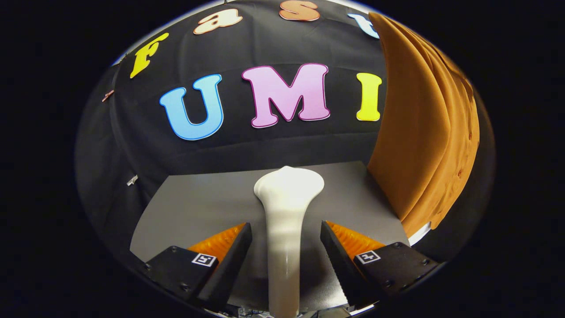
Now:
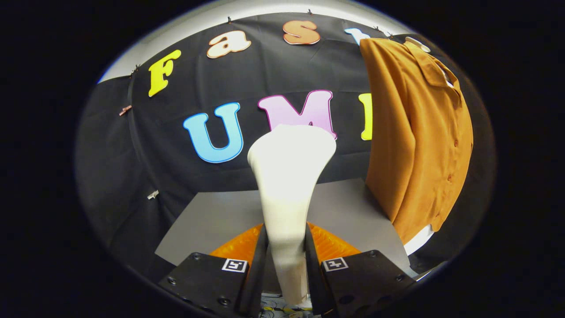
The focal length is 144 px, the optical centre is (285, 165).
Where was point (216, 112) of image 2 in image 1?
[195, 85]
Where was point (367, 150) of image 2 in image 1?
[363, 132]
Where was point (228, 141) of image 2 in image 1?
[207, 116]
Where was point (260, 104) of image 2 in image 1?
[245, 75]
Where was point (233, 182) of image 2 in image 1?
[212, 159]
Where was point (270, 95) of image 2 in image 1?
[257, 66]
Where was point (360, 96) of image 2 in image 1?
[358, 75]
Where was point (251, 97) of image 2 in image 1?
[235, 68]
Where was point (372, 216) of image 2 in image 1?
[376, 208]
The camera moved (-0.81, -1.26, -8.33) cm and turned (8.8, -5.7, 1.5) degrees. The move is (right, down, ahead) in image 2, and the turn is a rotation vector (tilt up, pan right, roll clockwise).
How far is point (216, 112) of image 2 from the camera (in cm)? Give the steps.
In image 1: (195, 85)
Lens distortion: too large to triangulate
Depth ≈ 61.3 cm
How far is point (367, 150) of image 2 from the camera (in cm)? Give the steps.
In image 1: (363, 132)
Lens distortion: too large to triangulate
Depth ≈ 78.2 cm
